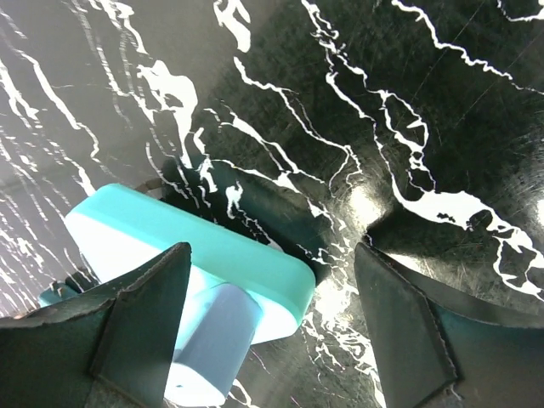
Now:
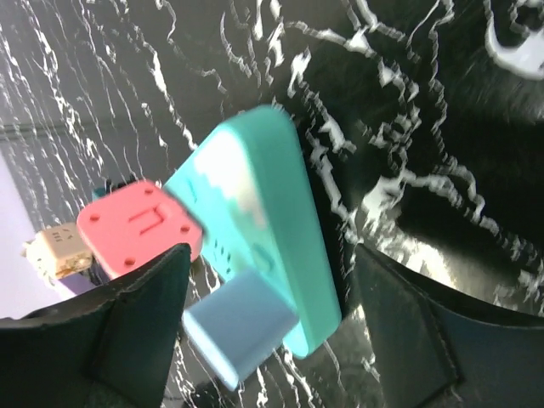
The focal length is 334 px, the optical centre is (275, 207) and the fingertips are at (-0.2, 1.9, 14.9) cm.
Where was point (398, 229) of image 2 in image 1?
[351, 329]
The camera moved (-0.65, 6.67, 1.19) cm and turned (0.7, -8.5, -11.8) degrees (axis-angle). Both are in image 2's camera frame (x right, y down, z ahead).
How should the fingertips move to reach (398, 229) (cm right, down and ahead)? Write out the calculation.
In image 1: (351, 329)
Lens distortion: small
Corrected for the turn = (351, 329) rotated by (-0.7, 8.5, 11.8) degrees = (377, 358)
Shift in y = 358 − 229 = 129 px
Pixels from centre = 358 − 207 = 151 px
Depth = (focal length × move down − pixels from centre × move ahead) / shift = (334 × 6.67 − 151 × 1.19) / 129 = (2227.78 − 179.69) / 129 = 2048.09 / 129 = 15.9 cm
Right of the camera = (x − centre x) × depth / focal length = (398 − 275) × 15.9 / 334 = 5.9 cm
Down from the camera = (y − centre y) × depth / focal length = (229 − 207) × 15.9 / 334 = 1.0 cm
From the fingertips = (right, down, depth) − fingertips = (5.9, 1.0, 15.9) − (-0.2, 1.9, 14.9) = (6.1, -0.9, 1.0) cm
Between the fingers? no
